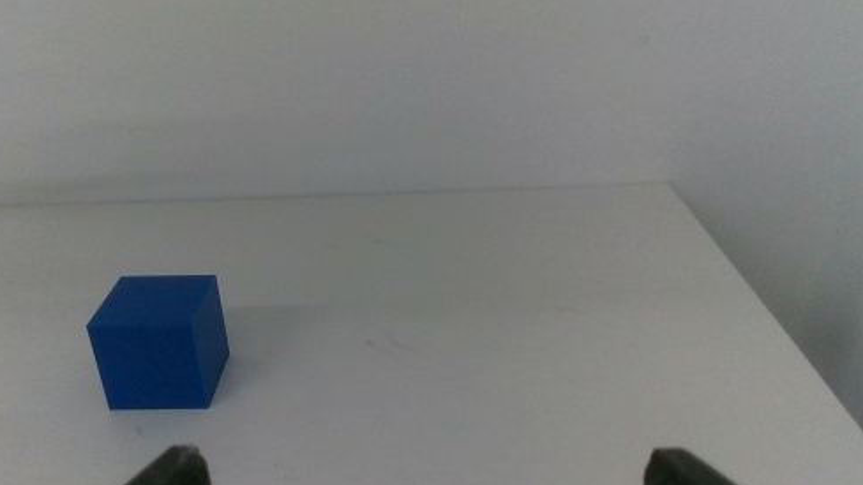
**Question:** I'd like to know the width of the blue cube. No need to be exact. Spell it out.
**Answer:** Three inches

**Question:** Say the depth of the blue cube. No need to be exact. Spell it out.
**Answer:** Fifteen inches

